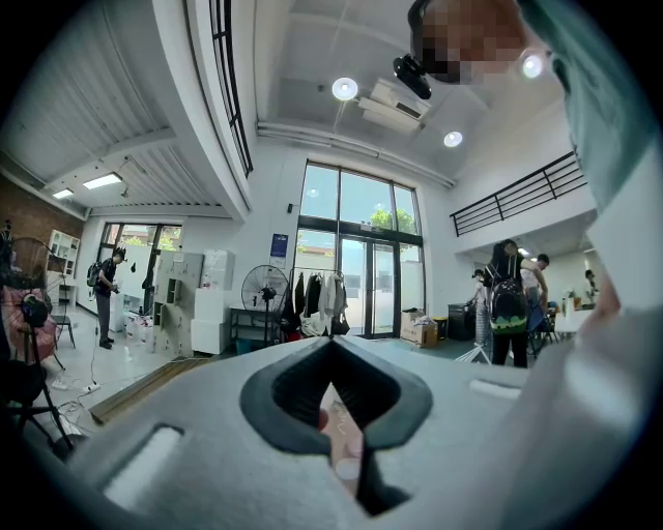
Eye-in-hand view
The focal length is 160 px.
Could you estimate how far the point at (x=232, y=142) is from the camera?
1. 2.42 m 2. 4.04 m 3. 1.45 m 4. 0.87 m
3
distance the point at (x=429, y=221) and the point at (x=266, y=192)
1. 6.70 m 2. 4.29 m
2
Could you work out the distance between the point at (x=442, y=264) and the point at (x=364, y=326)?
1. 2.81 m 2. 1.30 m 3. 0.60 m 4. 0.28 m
1
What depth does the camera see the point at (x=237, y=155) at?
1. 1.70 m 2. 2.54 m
1
